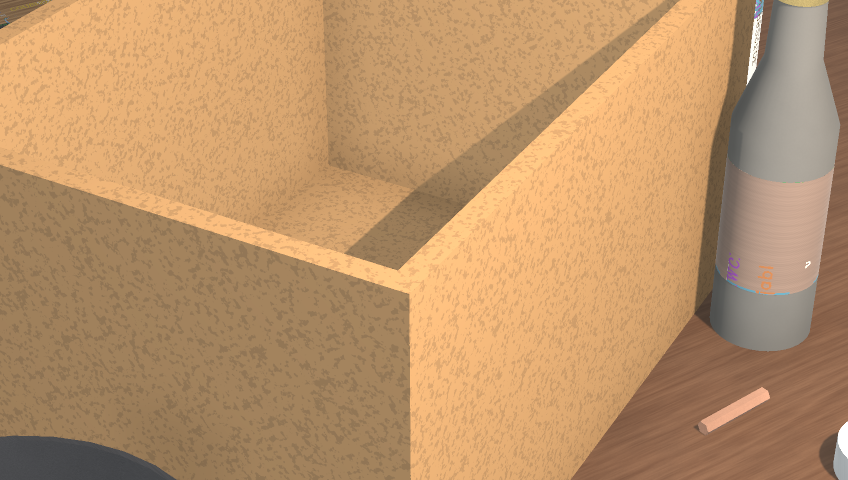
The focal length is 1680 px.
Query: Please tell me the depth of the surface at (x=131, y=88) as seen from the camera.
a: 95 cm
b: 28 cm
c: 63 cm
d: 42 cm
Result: a
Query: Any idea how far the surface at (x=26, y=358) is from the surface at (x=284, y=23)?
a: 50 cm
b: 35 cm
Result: b
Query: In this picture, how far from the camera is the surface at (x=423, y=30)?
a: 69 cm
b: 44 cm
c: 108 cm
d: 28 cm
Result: c
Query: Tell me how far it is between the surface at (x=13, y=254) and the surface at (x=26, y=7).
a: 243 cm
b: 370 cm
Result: a
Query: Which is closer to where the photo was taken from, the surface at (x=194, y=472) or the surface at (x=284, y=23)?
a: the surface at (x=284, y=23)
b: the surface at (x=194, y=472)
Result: b
